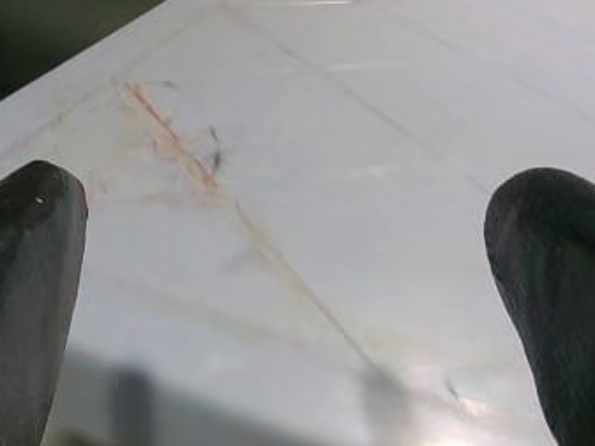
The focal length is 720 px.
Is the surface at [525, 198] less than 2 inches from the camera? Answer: no
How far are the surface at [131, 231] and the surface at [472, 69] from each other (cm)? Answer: approx 25.9 centimetres
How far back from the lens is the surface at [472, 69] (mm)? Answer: The depth is 430 millimetres.
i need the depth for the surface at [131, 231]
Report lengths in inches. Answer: Around 9.9 inches.
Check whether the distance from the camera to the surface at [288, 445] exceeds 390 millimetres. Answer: no
